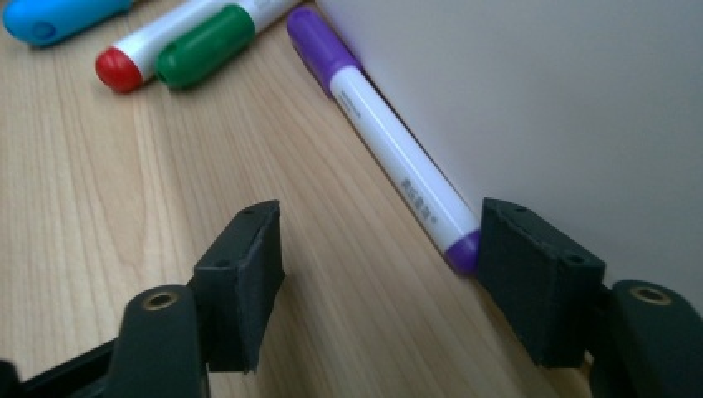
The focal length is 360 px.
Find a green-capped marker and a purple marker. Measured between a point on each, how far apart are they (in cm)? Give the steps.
Green-capped marker: pixel (196, 53), depth ≈ 13.6 cm
Purple marker: pixel (445, 216), depth ≈ 11.2 cm
Difference in the image plane ≈ 10.7 cm
Depth difference = 13.6 - 11.2 = 2.4 cm
Straight-line distance = √(difference in the image plane² + depth difference²) = √(10.7² + 2.4²) = 11.0 cm
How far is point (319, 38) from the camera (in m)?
0.149
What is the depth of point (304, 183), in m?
0.127
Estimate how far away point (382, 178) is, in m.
0.132
